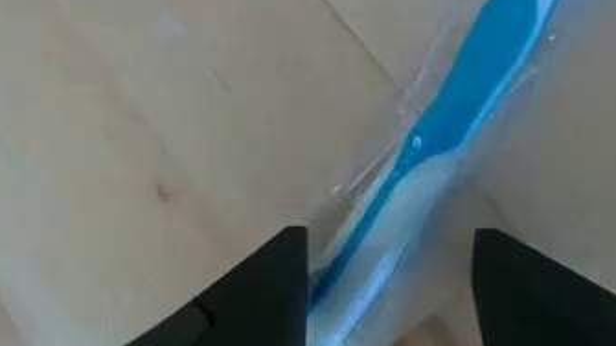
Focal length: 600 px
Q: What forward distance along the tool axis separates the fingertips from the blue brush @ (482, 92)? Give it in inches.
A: 0.2 in
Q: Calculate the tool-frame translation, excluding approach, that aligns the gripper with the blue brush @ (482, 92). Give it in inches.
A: right 0.6 in, up 1.1 in
